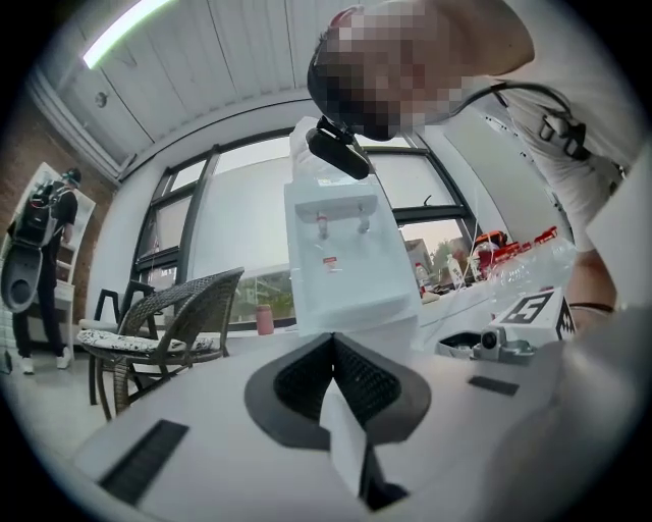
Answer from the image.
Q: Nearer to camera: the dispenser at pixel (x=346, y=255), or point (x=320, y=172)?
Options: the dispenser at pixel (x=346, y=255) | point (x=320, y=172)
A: the dispenser at pixel (x=346, y=255)
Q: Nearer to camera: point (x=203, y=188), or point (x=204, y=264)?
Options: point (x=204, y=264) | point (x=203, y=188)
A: point (x=204, y=264)
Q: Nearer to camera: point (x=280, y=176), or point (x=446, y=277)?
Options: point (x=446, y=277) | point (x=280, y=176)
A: point (x=446, y=277)
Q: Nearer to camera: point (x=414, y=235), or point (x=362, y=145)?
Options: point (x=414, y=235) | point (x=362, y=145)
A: point (x=414, y=235)
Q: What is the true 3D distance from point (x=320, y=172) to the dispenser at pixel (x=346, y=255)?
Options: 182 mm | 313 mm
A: 313 mm
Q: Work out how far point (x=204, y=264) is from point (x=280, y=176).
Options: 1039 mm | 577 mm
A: 1039 mm
